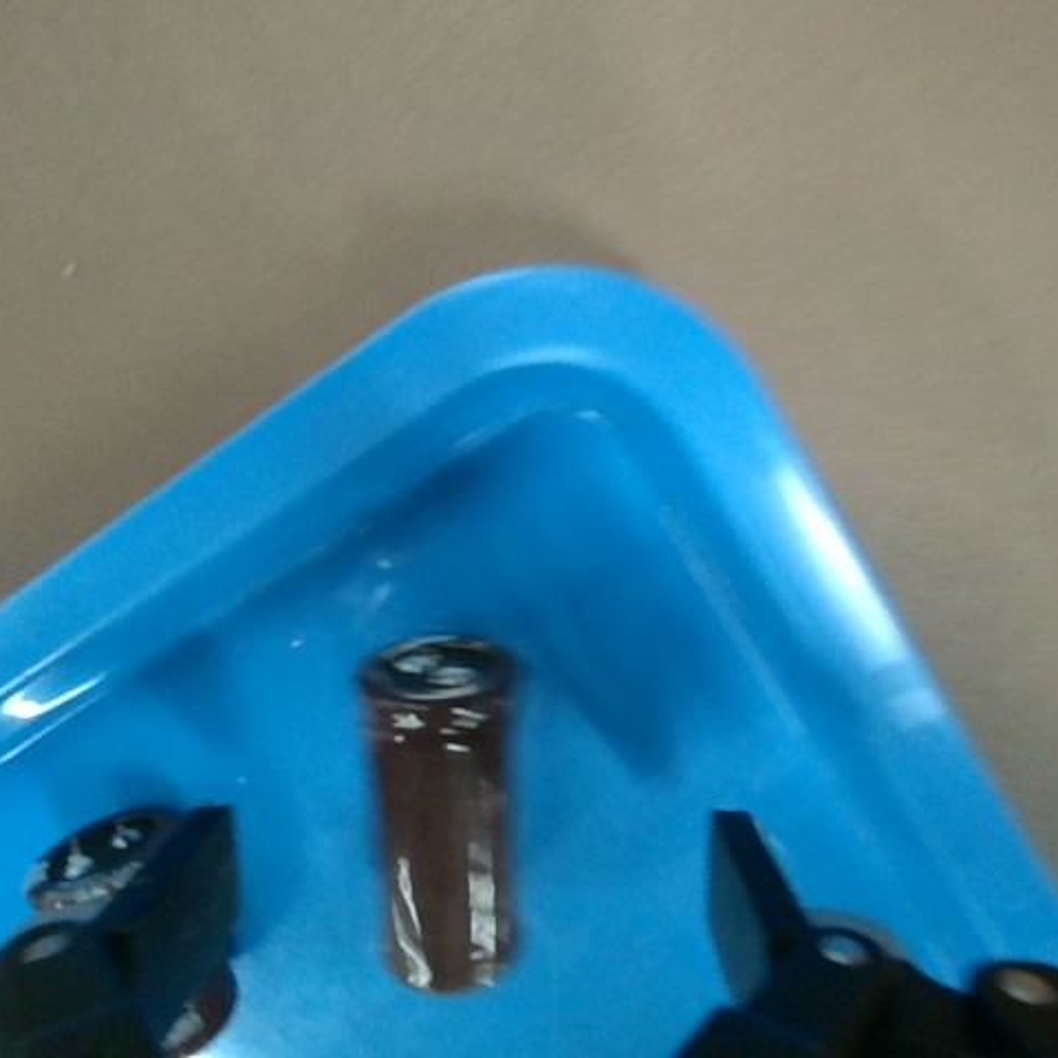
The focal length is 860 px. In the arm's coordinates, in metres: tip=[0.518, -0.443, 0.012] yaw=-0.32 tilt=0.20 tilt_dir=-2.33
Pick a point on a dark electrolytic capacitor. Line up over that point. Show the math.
Dark electrolytic capacitor: at (446, 805)
Where the gripper would land: (471, 861)
Gap right in the picture ~ -0.003 m
Gap up in the picture ~ 0.018 m
Picture right, in the arm's axes = (cos(yaw), sin(yaw)) = (cos(-0.32), sin(-0.32)) = (0.949, -0.315)
Picture up, in the arm's axes = (-sin(yaw), cos(yaw)) = (0.315, 0.949)
Move = gap right * picture right + gap up * picture up = -0.003 * (0.949, -0.315) + 0.018 * (0.315, 0.949) = (0.003, 0.018) m
Goal = tip + move = (0.518, -0.443) + (0.003, 0.018) = (0.521, -0.425) m
Length of the move = sqrt(0.003**2 + 0.018**2) = 0.018 m
Lined up before moving (within 0.02 m)? 0.018 < 0.02, so yes
